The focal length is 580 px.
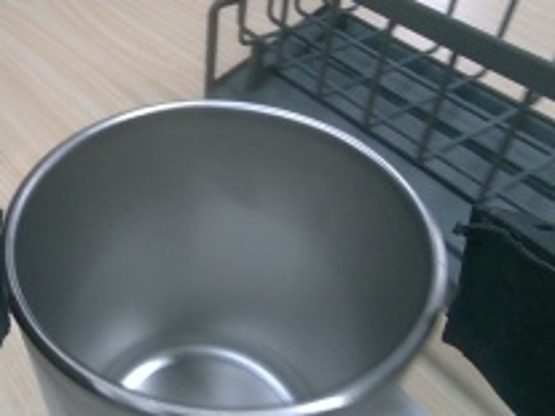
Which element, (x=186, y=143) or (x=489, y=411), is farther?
(x=489, y=411)

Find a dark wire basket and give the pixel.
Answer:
(470, 44)

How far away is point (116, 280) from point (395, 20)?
0.129 meters

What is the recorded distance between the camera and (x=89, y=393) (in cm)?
8.5

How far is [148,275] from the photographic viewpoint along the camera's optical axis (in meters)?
0.164

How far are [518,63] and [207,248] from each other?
0.105 metres

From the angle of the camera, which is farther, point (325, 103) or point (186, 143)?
point (325, 103)

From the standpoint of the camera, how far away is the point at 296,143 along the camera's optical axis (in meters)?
0.149

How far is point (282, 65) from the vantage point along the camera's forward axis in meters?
0.307

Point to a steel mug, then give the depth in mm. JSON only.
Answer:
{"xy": [221, 275], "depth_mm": 171}

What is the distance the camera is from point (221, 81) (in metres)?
0.315

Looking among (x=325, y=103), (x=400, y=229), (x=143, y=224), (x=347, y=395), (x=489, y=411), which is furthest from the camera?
(x=325, y=103)

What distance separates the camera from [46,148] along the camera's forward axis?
0.281 meters

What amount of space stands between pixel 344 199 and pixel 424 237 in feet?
0.089

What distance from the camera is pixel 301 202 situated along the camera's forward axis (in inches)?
6.13

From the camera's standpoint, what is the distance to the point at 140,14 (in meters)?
0.400

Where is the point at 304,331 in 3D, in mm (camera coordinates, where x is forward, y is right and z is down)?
(170, 7, 35)

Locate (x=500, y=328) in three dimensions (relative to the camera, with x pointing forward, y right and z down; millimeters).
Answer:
(91, 31, 17)

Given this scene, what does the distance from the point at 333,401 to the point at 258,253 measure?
0.080m
